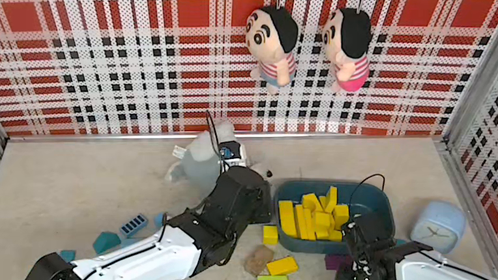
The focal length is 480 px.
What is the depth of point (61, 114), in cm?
122.7
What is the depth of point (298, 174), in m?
1.17
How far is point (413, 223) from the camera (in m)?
1.01
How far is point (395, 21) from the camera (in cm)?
103.0
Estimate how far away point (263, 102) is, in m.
1.23
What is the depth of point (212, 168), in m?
1.07
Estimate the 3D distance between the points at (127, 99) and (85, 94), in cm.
10.4
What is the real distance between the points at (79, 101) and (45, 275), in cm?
77.4
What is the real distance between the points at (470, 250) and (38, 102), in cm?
106.1
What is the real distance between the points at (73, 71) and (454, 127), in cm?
96.2
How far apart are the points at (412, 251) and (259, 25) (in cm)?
52.8
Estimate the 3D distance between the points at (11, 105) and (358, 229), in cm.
88.7
